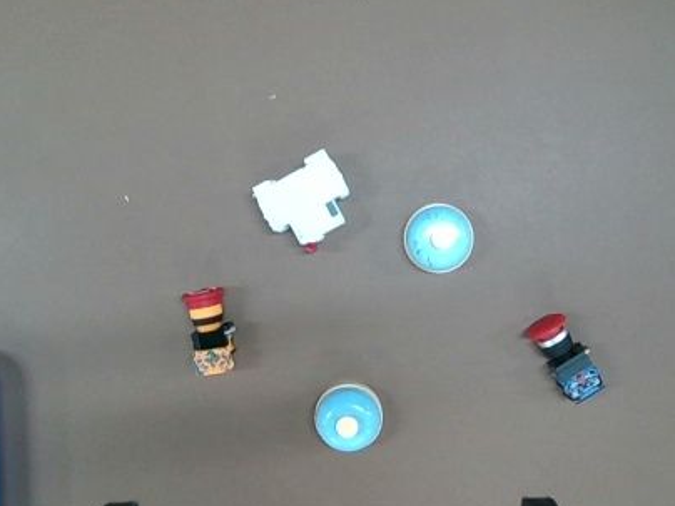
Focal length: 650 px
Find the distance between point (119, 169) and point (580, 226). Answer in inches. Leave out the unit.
17.1
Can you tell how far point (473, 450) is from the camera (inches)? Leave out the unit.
23.7
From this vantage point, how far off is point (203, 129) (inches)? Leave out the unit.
24.2
